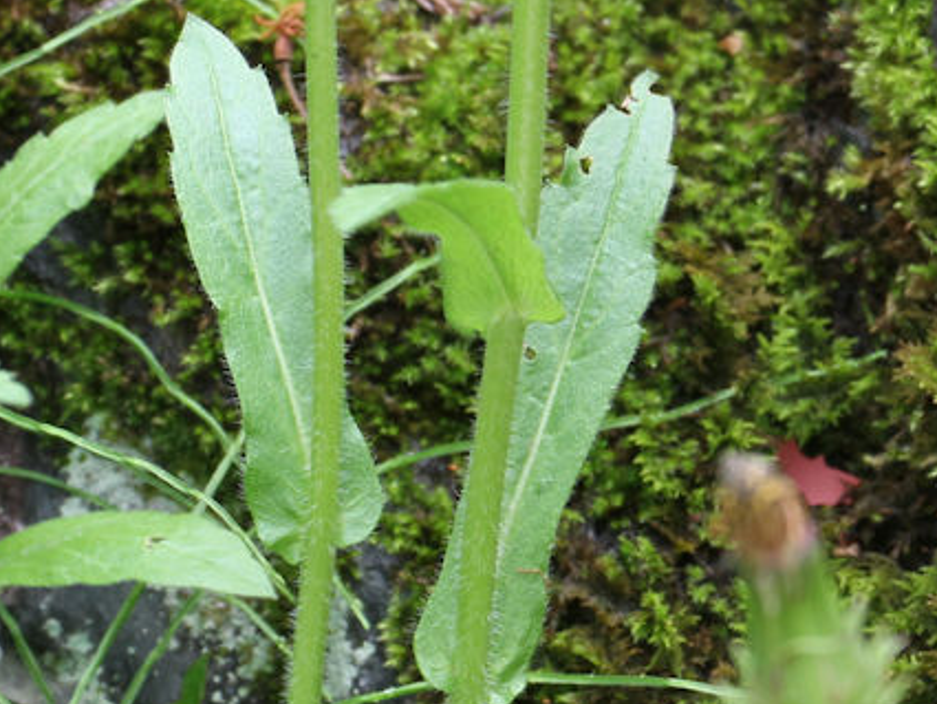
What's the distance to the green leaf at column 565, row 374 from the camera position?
18.4 centimetres
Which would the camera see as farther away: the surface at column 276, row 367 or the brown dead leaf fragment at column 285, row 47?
the brown dead leaf fragment at column 285, row 47
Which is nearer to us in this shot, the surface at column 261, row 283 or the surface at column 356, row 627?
the surface at column 261, row 283
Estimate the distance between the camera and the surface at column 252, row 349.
18.0 centimetres
